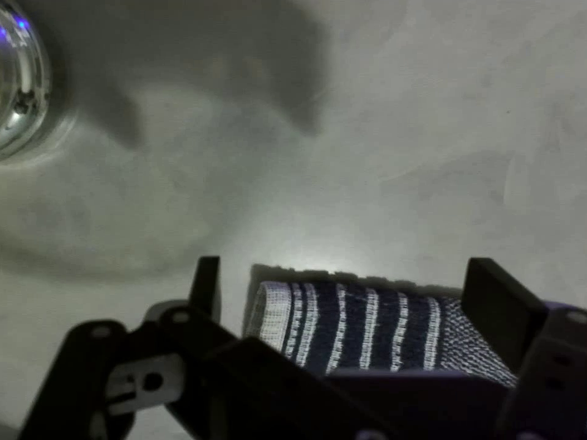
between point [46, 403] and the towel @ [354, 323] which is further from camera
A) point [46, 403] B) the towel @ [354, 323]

B

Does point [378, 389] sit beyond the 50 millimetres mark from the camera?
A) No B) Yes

B

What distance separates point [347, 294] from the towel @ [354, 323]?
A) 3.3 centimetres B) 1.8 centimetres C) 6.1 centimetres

B

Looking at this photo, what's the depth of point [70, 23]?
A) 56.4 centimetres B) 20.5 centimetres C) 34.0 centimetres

B

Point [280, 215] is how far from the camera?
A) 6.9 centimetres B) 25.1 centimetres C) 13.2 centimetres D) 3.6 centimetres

B

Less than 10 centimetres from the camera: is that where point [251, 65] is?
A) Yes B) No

B

